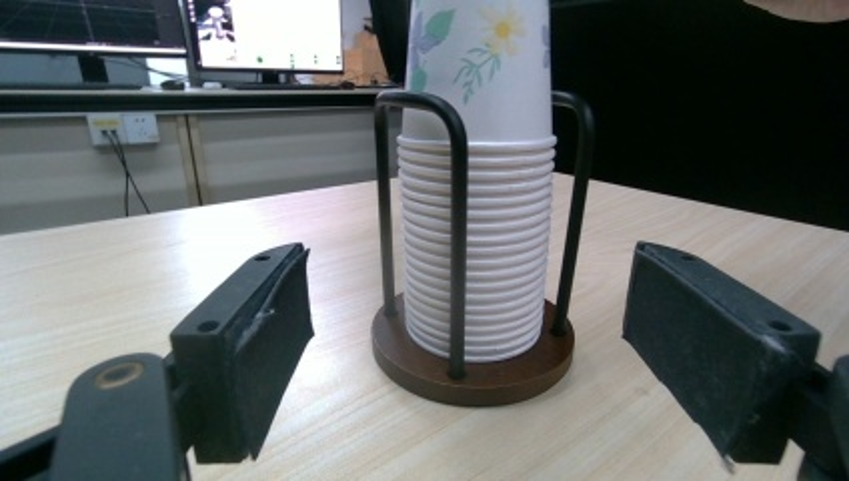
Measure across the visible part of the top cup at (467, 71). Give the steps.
True size: about 5.8 cm
Endpoints: (407, 71), (549, 71)
Apparent size = 549 - 407 = 142 px
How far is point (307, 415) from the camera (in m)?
0.184
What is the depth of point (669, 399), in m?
0.197
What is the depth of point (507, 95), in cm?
16.7
